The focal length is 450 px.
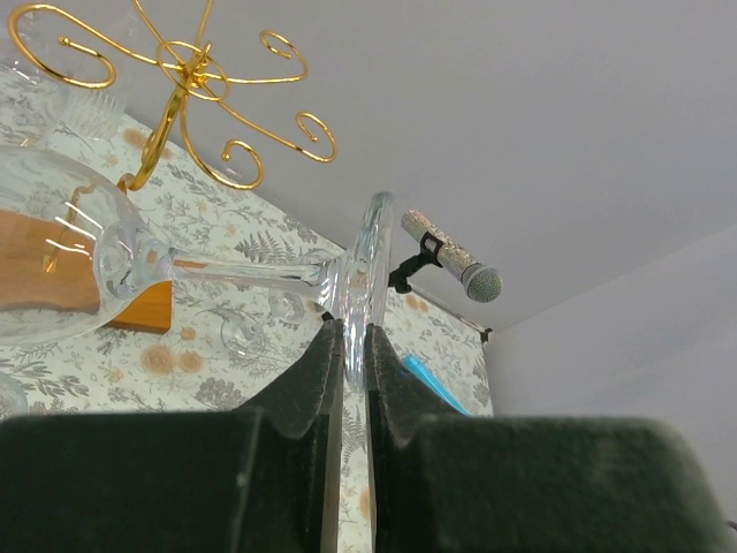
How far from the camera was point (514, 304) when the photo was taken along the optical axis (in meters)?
1.103

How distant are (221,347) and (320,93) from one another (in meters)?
0.408

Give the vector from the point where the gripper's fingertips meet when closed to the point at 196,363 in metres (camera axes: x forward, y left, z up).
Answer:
(0.431, 0.209, -0.089)

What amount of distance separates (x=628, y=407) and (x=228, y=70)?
3.037 ft

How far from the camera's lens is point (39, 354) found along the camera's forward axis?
465 mm

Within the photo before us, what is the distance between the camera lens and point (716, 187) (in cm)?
81.0

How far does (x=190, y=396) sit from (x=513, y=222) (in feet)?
2.195

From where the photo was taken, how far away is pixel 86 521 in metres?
0.029

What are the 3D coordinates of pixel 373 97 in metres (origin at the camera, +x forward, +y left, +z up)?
(0.699, -0.022, 0.284)

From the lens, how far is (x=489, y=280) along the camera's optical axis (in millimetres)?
596

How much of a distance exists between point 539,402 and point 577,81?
0.669m

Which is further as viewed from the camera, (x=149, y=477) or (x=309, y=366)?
(x=309, y=366)

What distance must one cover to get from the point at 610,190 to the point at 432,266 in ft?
1.234

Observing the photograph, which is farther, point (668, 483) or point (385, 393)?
point (385, 393)

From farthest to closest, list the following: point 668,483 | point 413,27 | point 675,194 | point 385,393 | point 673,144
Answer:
1. point 675,194
2. point 673,144
3. point 413,27
4. point 385,393
5. point 668,483

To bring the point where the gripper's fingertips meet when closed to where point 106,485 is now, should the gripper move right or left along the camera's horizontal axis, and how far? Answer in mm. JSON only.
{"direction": "left", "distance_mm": 16}

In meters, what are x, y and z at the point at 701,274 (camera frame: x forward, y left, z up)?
(0.867, -0.665, 0.012)

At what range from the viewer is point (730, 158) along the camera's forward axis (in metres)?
0.763

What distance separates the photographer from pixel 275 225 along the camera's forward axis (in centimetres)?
81.3

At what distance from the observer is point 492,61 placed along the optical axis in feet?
2.140

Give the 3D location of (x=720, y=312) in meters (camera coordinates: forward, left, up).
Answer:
(0.814, -0.659, -0.058)

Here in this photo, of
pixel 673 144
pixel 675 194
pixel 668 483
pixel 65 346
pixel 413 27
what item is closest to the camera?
pixel 668 483

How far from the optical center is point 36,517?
0.097 feet

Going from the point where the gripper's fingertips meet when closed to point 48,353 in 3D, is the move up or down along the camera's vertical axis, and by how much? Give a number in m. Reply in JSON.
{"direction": "down", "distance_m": 0.058}

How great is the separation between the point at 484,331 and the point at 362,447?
591 millimetres

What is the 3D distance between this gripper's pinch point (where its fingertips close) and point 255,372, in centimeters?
51.8

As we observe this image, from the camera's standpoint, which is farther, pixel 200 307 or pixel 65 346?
pixel 200 307
